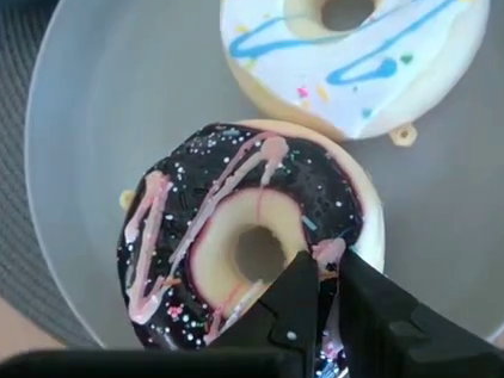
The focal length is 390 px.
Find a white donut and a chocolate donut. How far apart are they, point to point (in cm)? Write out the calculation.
White donut: pixel (350, 47), depth ≈ 11.1 cm
Chocolate donut: pixel (183, 251), depth ≈ 11.1 cm
Difference across the image ≈ 7.6 cm
Depth difference = 11.1 − 11.1 = 0.0 cm
Straight-line distance = √(difference across the image² + depth difference²) = √(7.6² + 0.0²) = 7.6 cm
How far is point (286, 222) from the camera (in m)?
0.110
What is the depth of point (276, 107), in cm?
12.0
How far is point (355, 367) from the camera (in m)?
0.090
